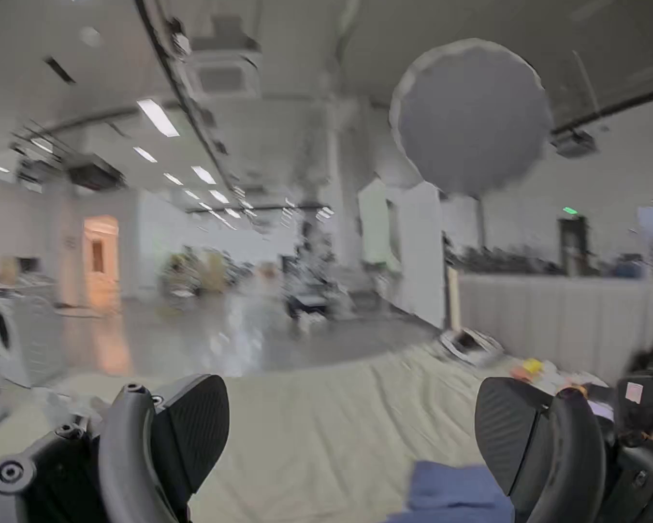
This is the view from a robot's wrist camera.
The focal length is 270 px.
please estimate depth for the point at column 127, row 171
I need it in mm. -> Estimated at 5998mm.
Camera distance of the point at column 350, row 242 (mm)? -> Its depth is about 6203mm.
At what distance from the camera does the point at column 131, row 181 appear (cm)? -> I'd estimate 610.1cm.
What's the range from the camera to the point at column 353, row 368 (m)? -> 1.116m or so.
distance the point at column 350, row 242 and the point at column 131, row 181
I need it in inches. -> About 240.3in apart.
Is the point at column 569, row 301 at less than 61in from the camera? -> yes
